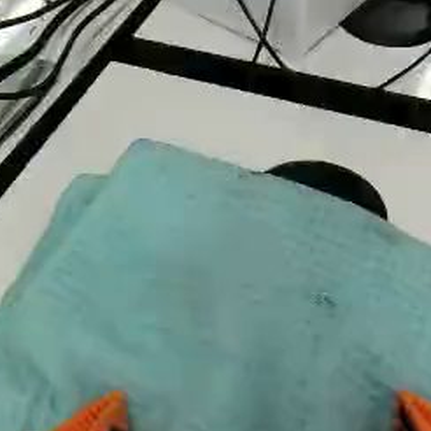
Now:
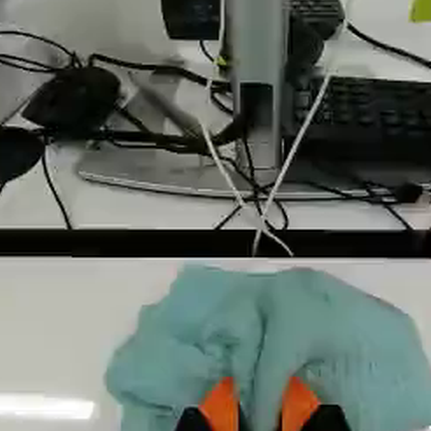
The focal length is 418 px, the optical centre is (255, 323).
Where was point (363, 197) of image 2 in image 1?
out of view
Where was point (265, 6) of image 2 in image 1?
out of view
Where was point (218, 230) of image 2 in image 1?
out of view
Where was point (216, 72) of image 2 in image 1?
out of view
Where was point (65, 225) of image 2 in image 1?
out of view
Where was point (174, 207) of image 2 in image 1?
out of view
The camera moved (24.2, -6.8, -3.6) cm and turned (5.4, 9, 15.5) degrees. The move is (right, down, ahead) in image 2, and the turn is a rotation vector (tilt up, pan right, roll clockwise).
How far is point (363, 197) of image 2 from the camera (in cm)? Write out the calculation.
Same point in image 1: out of view, so can't triangulate
Depth ≈ 36.3 cm
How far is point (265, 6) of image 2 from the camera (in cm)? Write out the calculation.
Same point in image 1: out of view, so can't triangulate
Depth ≈ 26.2 cm
